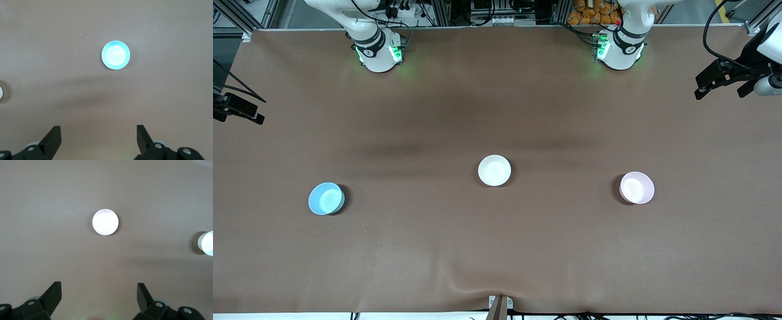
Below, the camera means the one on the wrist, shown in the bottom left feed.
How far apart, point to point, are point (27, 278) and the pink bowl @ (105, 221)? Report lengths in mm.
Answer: Straight line: 509 mm.
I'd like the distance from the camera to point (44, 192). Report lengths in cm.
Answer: Roughly 62.0 cm.
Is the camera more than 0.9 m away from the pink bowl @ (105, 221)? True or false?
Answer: False.
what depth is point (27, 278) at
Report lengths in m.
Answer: The camera is 0.676 m from point (27, 278).
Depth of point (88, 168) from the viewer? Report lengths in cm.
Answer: Around 60.4 cm.
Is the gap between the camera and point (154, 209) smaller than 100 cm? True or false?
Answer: True.
